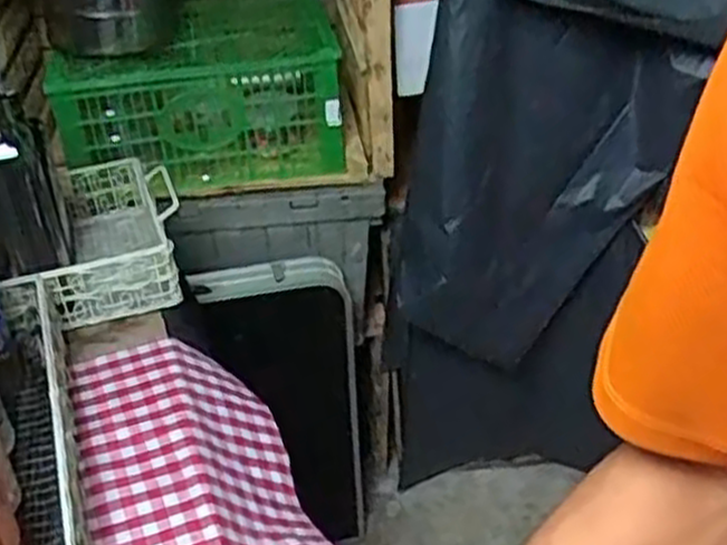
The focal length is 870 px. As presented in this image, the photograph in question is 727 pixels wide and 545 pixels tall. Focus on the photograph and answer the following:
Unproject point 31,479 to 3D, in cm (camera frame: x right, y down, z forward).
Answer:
(-29.6, 18.5, 76.0)

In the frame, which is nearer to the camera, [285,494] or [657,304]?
[657,304]

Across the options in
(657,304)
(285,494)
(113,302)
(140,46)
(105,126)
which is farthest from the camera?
(140,46)

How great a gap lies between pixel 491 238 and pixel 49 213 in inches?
26.57

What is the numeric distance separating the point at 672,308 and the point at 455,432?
1206 mm

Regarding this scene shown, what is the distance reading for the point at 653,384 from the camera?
0.386 metres

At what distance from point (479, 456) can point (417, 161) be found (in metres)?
0.595

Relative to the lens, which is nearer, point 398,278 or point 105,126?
point 105,126

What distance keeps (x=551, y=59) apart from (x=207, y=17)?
1.708 ft

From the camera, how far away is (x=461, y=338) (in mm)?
1432

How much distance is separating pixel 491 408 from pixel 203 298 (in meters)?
0.568

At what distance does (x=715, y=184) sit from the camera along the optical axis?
320 millimetres

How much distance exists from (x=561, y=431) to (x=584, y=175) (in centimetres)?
47.7

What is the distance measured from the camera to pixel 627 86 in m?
1.260

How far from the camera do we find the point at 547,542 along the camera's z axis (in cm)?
43.5

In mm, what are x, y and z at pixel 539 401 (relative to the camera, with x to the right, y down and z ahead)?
(304, 223, 1514)

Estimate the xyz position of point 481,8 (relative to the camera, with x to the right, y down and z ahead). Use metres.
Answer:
(0.148, -0.332, 1.122)

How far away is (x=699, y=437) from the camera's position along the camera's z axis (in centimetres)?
38.9

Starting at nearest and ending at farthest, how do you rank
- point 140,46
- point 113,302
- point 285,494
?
1. point 285,494
2. point 113,302
3. point 140,46

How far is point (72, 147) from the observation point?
1177 mm

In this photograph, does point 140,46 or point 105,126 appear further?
point 140,46

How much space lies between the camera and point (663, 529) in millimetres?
425

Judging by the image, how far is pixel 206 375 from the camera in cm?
88.6
